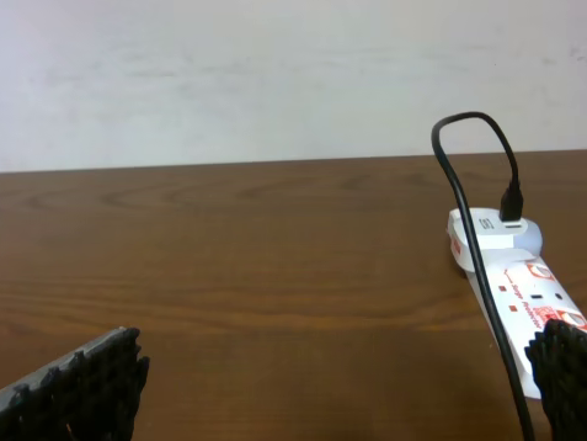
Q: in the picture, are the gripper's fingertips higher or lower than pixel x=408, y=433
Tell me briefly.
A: In the picture, the gripper's fingertips appear higher than pixel x=408, y=433.
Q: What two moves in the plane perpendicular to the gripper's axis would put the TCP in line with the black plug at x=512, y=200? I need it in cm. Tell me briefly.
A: Move 15.1 centimeters to the right and 5.2 centimeters down.
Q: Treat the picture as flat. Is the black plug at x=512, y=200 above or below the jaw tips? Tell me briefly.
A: In the picture, the black plug at x=512, y=200 is above the jaw tips.
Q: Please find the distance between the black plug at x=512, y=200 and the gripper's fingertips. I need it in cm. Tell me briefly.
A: It's 28.4 centimeters.
